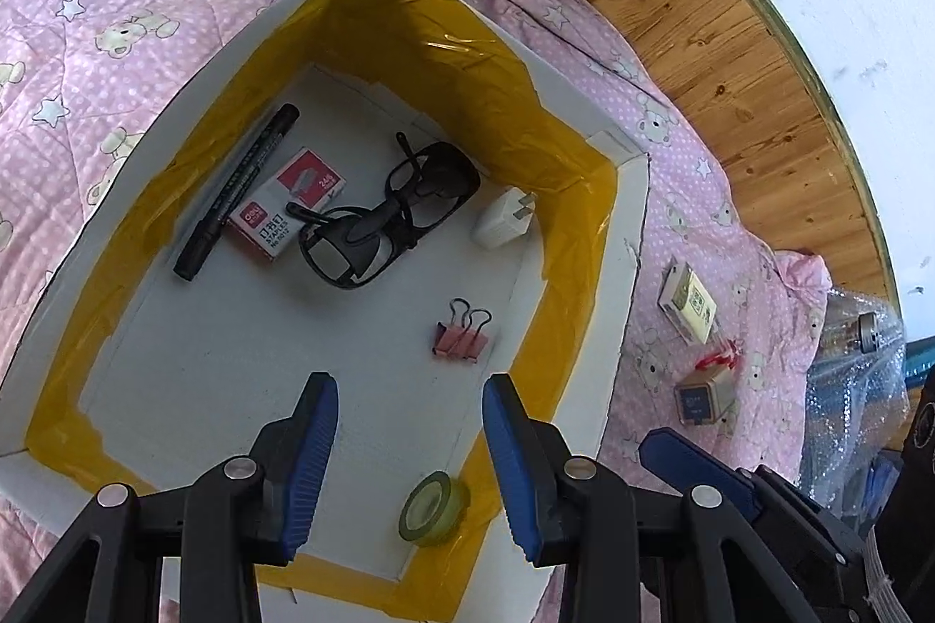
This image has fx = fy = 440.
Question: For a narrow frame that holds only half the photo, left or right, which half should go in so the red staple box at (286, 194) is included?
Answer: left

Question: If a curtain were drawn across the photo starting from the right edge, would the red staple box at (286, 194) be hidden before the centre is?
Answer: no

